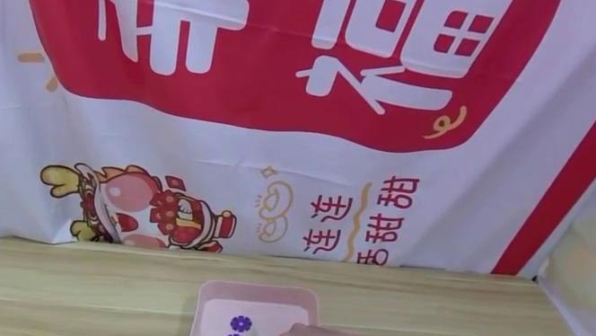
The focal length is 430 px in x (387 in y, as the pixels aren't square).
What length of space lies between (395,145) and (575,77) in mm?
241

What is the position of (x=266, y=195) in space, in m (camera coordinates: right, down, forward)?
(-0.053, 0.052, 0.715)

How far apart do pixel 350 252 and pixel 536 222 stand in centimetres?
32.7

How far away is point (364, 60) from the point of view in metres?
0.606

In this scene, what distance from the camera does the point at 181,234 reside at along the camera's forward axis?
76.8 cm

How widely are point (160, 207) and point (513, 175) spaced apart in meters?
0.586

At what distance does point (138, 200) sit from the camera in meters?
0.708

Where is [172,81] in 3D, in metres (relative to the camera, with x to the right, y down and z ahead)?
(-0.170, -0.127, 0.592)

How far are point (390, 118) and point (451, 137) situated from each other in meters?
0.102

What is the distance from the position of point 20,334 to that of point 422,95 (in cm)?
69.2

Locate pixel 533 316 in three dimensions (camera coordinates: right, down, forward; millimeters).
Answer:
(415, 292, 770)

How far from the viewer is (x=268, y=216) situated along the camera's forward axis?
0.737 meters

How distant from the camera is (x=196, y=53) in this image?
57.2 centimetres

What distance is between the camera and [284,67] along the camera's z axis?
1.978 feet

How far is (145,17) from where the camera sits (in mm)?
531

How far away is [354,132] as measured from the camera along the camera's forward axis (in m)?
0.674

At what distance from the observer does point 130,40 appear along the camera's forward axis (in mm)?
556
